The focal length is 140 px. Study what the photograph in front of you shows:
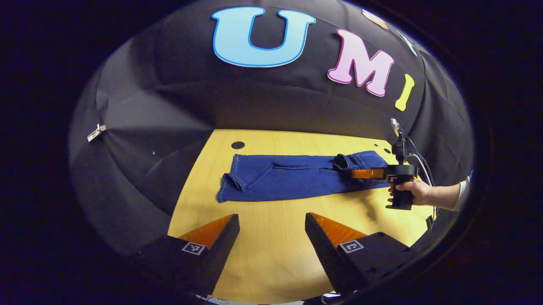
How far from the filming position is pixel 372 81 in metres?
0.356

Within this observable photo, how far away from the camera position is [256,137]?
58.2 centimetres

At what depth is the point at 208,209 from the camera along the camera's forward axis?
0.295 meters

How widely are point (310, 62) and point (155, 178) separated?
796 millimetres

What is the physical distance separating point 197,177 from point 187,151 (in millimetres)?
245

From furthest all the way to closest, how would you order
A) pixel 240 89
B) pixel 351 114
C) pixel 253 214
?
pixel 351 114, pixel 240 89, pixel 253 214

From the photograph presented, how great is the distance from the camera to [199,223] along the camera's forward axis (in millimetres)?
258

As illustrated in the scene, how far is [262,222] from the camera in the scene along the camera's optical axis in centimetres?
28.3

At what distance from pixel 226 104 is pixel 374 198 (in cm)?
66.3

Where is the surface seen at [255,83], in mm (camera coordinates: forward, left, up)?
(396, 54, 276)

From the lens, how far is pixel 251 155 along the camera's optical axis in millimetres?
486

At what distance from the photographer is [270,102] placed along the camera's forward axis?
1.559 ft

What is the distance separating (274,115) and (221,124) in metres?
0.238

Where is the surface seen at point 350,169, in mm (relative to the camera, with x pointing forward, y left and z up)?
(401, -266, -53)

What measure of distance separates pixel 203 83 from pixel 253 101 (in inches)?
8.08

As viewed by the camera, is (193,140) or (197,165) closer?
(197,165)

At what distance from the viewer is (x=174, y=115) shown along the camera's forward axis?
1.389 ft

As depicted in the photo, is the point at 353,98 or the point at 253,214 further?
the point at 353,98

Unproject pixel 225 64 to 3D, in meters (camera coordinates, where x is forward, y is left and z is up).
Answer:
(0.320, 0.146, 0.327)

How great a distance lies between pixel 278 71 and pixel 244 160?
14.19 inches

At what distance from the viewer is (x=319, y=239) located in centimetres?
9.1

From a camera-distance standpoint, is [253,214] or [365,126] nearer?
[253,214]

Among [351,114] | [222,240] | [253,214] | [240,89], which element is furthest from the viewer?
[351,114]
